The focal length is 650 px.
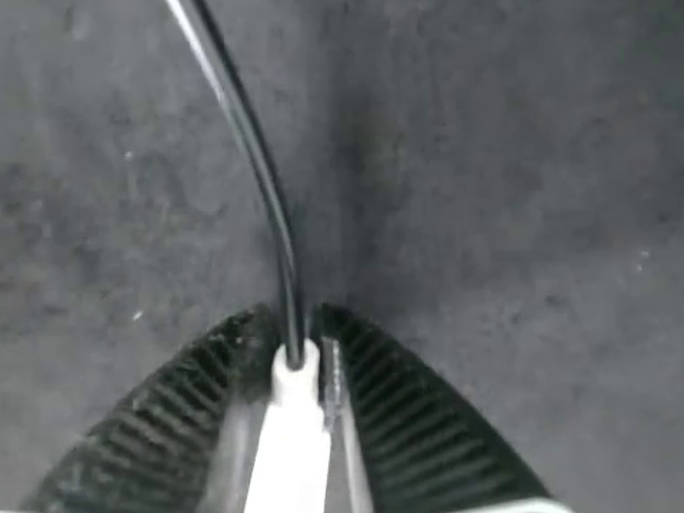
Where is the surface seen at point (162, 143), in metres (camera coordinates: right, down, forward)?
(-0.028, -0.018, 0.101)

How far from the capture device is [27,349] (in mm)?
140

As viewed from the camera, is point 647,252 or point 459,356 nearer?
point 647,252

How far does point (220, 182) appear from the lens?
0.348 feet

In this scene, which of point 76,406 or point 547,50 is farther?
point 76,406

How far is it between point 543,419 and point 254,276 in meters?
0.076

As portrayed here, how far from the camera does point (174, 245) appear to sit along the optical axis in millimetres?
116

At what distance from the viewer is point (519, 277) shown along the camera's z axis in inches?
4.68

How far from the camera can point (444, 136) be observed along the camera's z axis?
98mm

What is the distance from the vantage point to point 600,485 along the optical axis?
0.169 m

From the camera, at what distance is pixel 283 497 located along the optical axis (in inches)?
5.17

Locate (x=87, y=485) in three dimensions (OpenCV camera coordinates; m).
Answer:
(-0.033, 0.030, 0.086)

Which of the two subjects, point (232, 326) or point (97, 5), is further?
point (232, 326)

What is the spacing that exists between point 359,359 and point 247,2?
0.060 metres

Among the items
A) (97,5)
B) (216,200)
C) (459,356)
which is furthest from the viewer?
(459,356)

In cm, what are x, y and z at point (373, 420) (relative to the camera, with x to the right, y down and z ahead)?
(0.5, 2.5, 9.9)

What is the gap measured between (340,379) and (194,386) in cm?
2.4

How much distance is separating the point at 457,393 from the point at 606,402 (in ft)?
0.186

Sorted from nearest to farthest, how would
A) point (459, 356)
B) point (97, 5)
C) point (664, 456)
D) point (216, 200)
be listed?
point (97, 5) < point (216, 200) < point (459, 356) < point (664, 456)

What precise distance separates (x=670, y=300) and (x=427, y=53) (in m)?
0.068

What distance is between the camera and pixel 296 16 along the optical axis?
0.283ft

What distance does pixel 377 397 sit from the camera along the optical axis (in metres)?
0.104

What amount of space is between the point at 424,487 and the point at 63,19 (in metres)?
0.080
